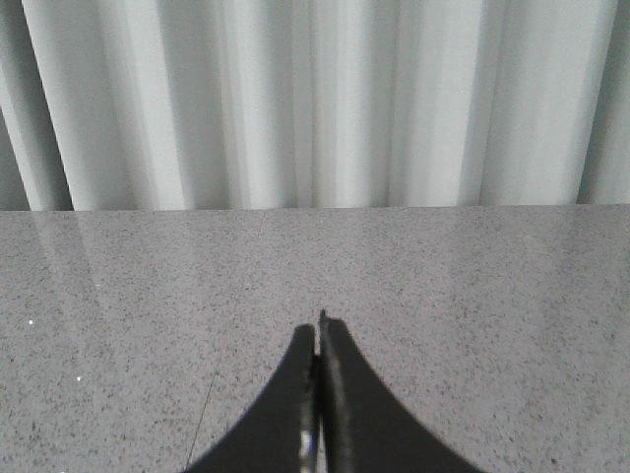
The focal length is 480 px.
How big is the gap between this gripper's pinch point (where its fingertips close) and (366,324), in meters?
0.339

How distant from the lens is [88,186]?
69.9cm

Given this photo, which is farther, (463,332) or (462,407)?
(463,332)

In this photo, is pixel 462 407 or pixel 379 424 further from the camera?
pixel 462 407

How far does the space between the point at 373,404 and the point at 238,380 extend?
1.083 ft

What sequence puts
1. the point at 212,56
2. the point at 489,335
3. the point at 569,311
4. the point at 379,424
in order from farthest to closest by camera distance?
1. the point at 212,56
2. the point at 569,311
3. the point at 489,335
4. the point at 379,424

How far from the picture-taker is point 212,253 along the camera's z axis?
57.8cm

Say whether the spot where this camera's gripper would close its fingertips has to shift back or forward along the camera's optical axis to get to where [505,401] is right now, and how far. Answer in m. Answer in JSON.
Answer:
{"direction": "forward", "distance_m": 0.244}

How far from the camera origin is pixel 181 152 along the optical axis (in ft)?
2.169

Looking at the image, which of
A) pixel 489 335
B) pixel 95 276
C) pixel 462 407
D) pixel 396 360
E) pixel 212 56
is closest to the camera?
pixel 462 407

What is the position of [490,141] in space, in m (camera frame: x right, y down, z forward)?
(0.255, -0.119, 0.694)

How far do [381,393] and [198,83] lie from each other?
2.059ft

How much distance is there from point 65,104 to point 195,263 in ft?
0.963

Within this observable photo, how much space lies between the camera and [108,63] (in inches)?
25.39

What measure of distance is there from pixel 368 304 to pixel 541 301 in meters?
0.168

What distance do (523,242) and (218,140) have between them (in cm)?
42.8

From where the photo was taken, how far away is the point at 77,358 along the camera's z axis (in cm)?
41.5

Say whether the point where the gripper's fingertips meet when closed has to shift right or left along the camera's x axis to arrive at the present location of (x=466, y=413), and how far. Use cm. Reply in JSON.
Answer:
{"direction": "right", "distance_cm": 10.8}

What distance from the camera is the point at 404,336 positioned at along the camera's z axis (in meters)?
0.431

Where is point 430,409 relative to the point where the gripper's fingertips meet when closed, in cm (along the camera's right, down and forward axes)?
(8.4, 10.2, 23.9)

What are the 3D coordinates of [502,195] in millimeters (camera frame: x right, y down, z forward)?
(282, -44, 722)

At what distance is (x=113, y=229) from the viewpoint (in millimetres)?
646

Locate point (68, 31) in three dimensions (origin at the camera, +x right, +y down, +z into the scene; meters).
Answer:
(-0.305, -0.243, 0.613)

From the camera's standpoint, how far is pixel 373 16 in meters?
0.592

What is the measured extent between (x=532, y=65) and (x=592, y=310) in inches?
13.26

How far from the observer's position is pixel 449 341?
0.424 metres
